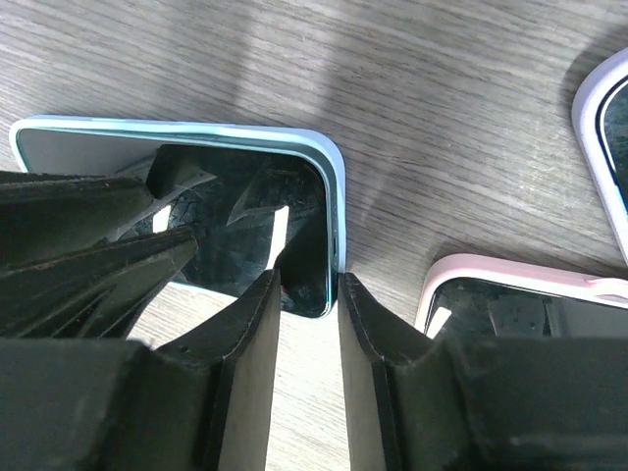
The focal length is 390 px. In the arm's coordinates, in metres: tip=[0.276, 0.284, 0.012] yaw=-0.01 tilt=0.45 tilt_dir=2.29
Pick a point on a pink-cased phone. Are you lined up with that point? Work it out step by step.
Pink-cased phone: pixel (609, 291)
Going straight down, the gripper lands at: (308, 281)
Offset right in the image: about 0.095 m
Offset up in the image: about 0.021 m, after correcting for the viewing angle (in raw pixels, the point is below the landing spot)
Image right, in the arm's axes = (cos(yaw), sin(yaw)) = (cos(-0.01), sin(-0.01)) = (1.000, -0.010)
Image up, in the arm's axes = (-sin(yaw), cos(yaw)) = (0.010, 1.000)
Move = offset right * image right + offset up * image up = 0.095 * (1.000, -0.010) + 0.021 * (0.010, 1.000) = (0.095, 0.020) m
Target = tip + move = (0.276, 0.284) + (0.095, 0.020) = (0.371, 0.304) m
Length of the move = sqrt(0.095^2 + 0.020^2) = 0.097 m
Lined up (within 0.02 m)? 0.097 >= 0.02, so no
